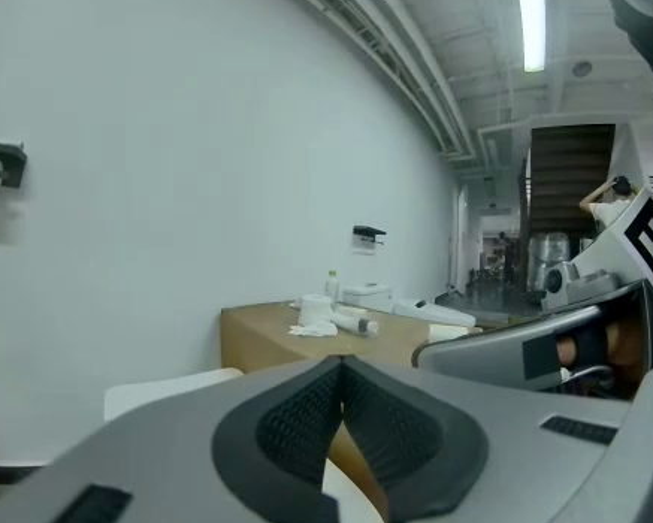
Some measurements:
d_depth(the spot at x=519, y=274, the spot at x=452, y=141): 0.63 m.
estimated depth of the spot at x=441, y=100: 1.84 m.
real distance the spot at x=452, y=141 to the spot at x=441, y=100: 0.81 m.
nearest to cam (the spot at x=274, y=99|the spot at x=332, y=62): The spot at x=274, y=99.
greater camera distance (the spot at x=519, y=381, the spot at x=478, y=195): The spot at x=478, y=195.
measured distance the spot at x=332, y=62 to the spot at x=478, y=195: 3.73 m.
